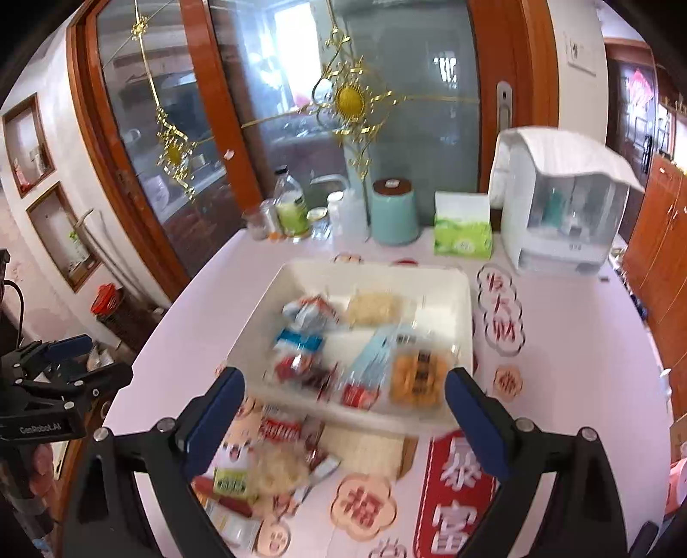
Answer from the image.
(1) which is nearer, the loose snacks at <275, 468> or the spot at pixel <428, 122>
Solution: The loose snacks at <275, 468>, by the look of it.
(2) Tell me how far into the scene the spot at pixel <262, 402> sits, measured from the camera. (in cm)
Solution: Roughly 36.0 cm from the viewpoint.
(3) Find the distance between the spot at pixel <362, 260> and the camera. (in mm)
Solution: The camera is 574 mm from the spot at pixel <362, 260>.
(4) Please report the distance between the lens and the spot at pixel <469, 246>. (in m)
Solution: It's about 0.499 m away.
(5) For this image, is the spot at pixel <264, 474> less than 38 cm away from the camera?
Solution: Yep.
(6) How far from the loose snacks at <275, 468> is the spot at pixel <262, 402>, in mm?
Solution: They're about 120 mm apart.
